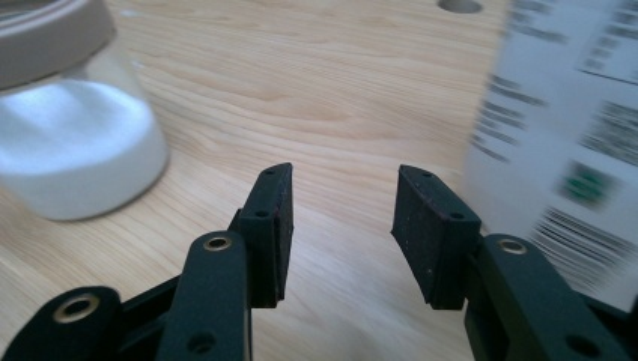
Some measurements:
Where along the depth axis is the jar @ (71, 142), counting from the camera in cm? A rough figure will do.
~14 cm
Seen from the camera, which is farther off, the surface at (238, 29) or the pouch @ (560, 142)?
the surface at (238, 29)
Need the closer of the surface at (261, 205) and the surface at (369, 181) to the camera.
the surface at (261, 205)
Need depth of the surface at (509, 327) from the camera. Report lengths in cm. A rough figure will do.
~6 cm
